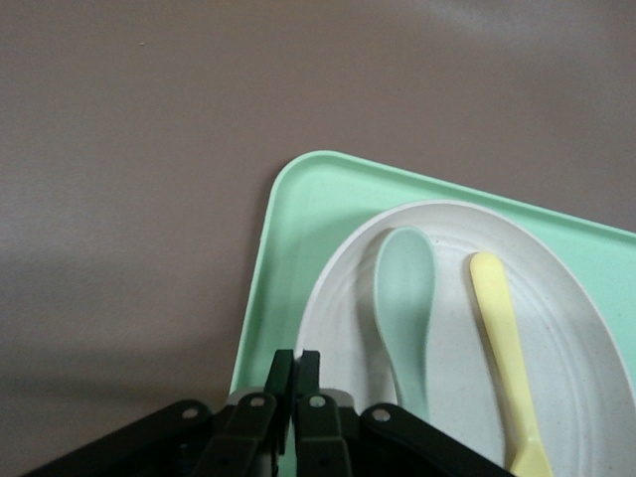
distance from camera to the plate at <586, 339>?
Roughly 196 mm.

Guess how far point <250, 216> is from the lens.
Close to 228 mm.

Where along the depth axis is point <198, 182>, counting from the camera?
Approximately 222 mm.

Taking 400 mm as the threshold, is point <255, 347> beyond it from the camera?
No

